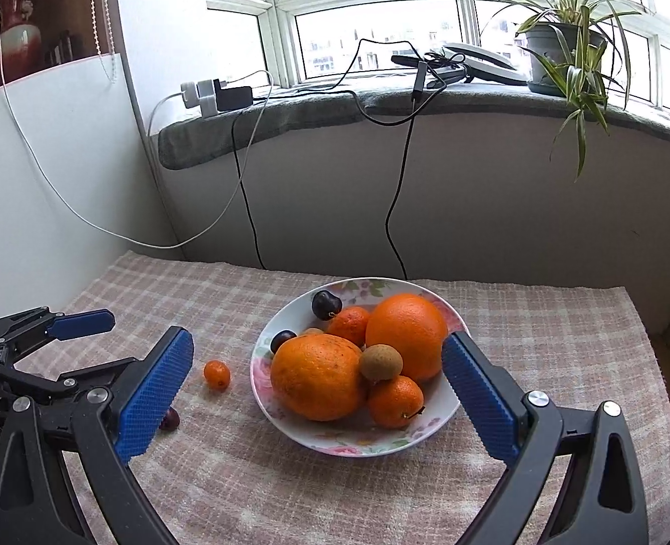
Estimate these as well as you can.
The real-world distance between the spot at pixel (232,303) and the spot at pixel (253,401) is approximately 144 millimetres.
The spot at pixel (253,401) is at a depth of 246 millimetres.
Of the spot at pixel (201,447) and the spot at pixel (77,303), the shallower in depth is the spot at pixel (201,447).
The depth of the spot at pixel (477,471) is 168 millimetres.
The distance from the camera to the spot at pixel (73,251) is 395 millimetres.
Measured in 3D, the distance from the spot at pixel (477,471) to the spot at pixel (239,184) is 493 millimetres.
